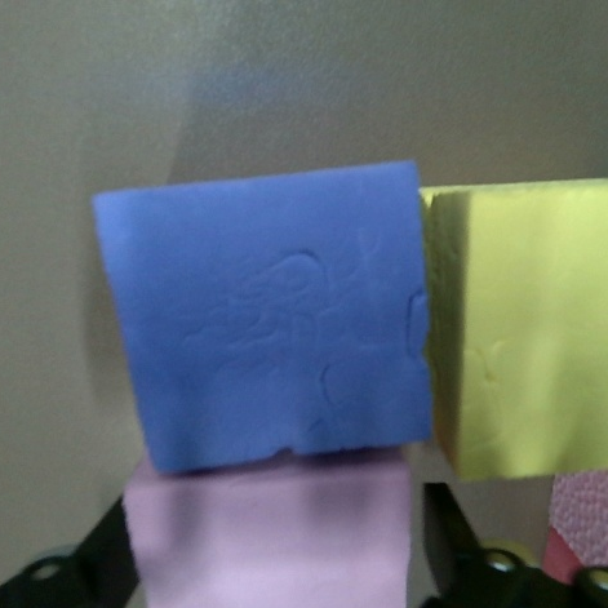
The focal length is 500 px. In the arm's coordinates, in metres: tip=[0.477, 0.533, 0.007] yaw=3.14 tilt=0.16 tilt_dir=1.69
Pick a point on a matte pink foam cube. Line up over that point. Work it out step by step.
Matte pink foam cube: at (288, 536)
Going straight down, the gripper lands at: (289, 475)
Gap right in the image ≈ 0.002 m
Gap up in the image ≈ 0.025 m (measured in the arm's xy plane; from this camera angle, the point appears below the landing spot)
Image right, in the arm's axes = (cos(yaw), sin(yaw)) = (cos(3.14), sin(3.14)) = (-1.000, 0.002)
Image up, in the arm's axes = (-sin(yaw), cos(yaw)) = (-0.002, -1.000)
Move = gap right * image right + gap up * image up = 0.002 * (-1.000, 0.002) + 0.025 * (-0.002, -1.000) = (-0.002, -0.025) m
Goal = tip + move = (0.477, 0.533) + (-0.002, -0.025) = (0.475, 0.508) m
Length of the move = sqrt((-0.002)^2 + (-0.025)^2) = 0.025 m
Already lined up (within 0.02 m)? 0.025 >= 0.02, so no
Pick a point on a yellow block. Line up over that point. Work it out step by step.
Yellow block: at (581, 341)
Going straight down, the gripper lands at: (289, 475)
Gap right in the image ≈ 0.062 m
Gap up in the image ≈ 0.068 m
Image right, in the arm's axes = (cos(yaw), sin(yaw)) = (cos(3.14), sin(3.14)) = (-1.000, 0.002)
Image up, in the arm's axes = (-sin(yaw), cos(yaw)) = (-0.002, -1.000)
Move = gap right * image right + gap up * image up = 0.062 * (-1.000, 0.002) + 0.068 * (-0.002, -1.000) = (-0.062, -0.068) m
Goal = tip + move = (0.477, 0.533) + (-0.062, -0.068) = (0.415, 0.465) m
Length of the move = sqrt((-0.062)^2 + (-0.068)^2) = 0.092 m
Already lined up (within 0.02 m)? 0.092 >= 0.02, so no
